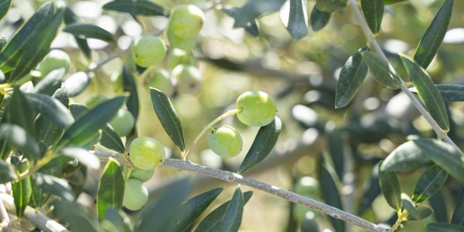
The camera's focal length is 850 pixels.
Operator: The unripe olive seen at x=256, y=108: how wide? Tell me briefly.
Robot: 0.8 inches or so.
Operator: What is the distance between the camera and the sunlit leaf seen at x=427, y=92? Tell me briefly.
Robot: Roughly 16.9 inches from the viewpoint.
